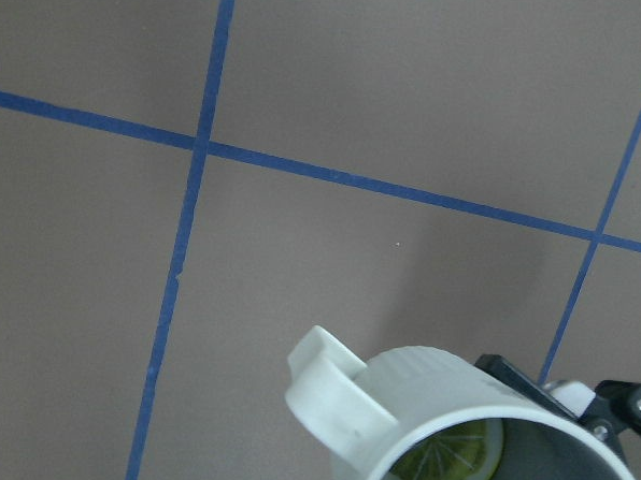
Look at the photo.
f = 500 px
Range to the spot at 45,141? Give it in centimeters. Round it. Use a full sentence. Along the camera's viewing axis, the spot at 45,141 is 33 centimeters out.
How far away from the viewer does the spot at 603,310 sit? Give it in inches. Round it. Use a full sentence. The camera is separated from the spot at 603,310 by 21 inches.
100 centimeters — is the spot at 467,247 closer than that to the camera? Yes
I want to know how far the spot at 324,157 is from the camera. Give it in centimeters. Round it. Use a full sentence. Seen from the camera, the spot at 324,157 lies at a depth of 40 centimeters.
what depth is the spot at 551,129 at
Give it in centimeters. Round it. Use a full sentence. The spot at 551,129 has a depth from the camera of 45 centimeters.
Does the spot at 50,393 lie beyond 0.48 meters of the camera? No
